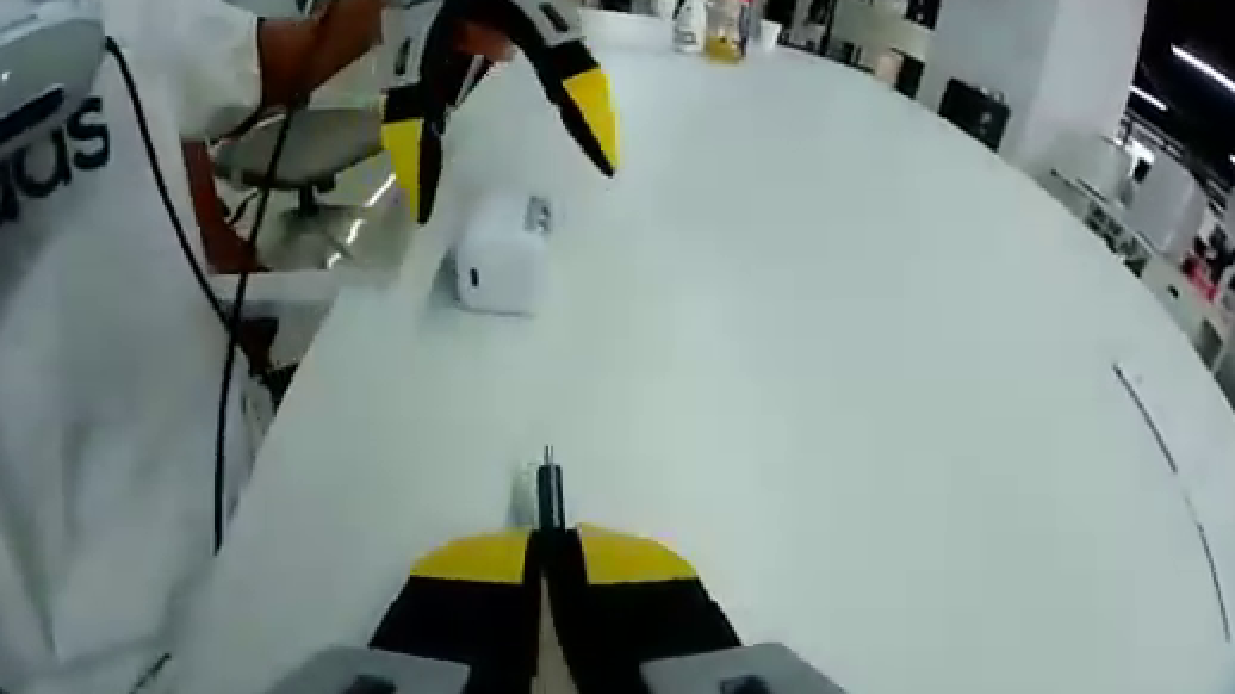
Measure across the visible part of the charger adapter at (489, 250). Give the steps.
True span: about 3.5 cm
Edge pixels: (455, 246), (547, 259)
Span in the image = sqrt((547 - 455)^2 + (259 - 246)^2) = 93 px
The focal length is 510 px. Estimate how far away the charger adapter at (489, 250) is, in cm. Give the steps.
Depth = focal length * true span / span in the image = 510 * 3.5 / 93 = 19.2 cm
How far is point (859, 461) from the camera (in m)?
0.164
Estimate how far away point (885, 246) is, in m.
0.314
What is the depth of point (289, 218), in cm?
137.8
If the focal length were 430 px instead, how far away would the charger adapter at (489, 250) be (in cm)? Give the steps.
Depth = focal length * true span / span in the image = 430 * 3.5 / 93 = 16.2 cm
